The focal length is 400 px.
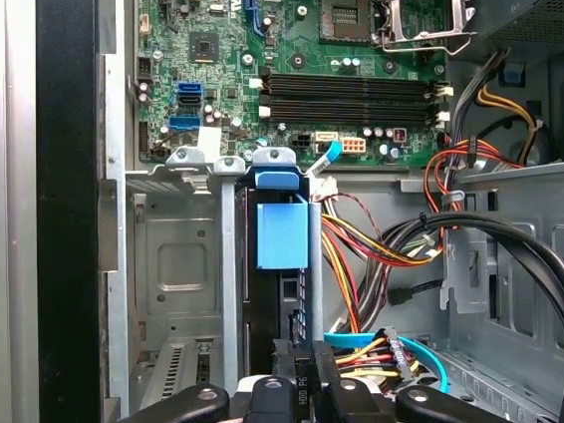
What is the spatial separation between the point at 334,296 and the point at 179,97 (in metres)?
0.194

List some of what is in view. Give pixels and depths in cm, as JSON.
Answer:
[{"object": "disk", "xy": [282, 229], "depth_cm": 15.7}]

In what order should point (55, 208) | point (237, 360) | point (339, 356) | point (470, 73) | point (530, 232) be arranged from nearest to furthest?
point (55, 208) < point (237, 360) < point (339, 356) < point (530, 232) < point (470, 73)

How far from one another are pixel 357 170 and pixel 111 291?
22.9 centimetres

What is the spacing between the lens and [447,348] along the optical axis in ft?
1.084

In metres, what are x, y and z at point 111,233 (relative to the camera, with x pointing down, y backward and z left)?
(0.008, -0.136, 0.060)

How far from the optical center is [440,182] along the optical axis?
322 mm

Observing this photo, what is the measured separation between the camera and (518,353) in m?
0.256

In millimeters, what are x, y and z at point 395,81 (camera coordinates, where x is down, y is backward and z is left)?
(-103, -310, -89)

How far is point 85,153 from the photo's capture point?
12.9 cm

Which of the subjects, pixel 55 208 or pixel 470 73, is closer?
pixel 55 208

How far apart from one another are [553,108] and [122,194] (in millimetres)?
374

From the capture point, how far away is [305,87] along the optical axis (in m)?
0.297

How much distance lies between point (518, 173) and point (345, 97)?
131 mm

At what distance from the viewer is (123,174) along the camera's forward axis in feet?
0.452

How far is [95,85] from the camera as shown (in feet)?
0.427

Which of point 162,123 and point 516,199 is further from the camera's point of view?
point 162,123

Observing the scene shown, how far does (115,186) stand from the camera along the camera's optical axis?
137mm
